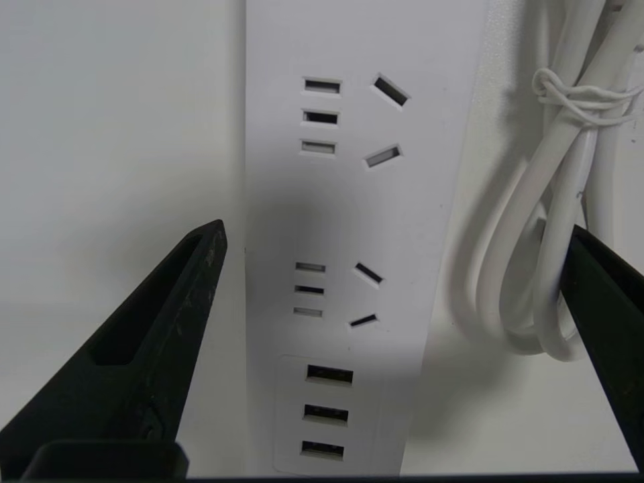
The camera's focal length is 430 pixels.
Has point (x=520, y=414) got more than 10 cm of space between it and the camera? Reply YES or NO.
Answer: YES.
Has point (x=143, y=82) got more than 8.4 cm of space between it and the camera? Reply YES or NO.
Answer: YES.
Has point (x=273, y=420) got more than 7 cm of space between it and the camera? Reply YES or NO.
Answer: YES.
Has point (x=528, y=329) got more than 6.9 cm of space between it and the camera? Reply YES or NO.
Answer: YES.
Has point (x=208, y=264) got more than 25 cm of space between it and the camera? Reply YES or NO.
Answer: NO.
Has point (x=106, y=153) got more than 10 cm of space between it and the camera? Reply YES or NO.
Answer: YES.
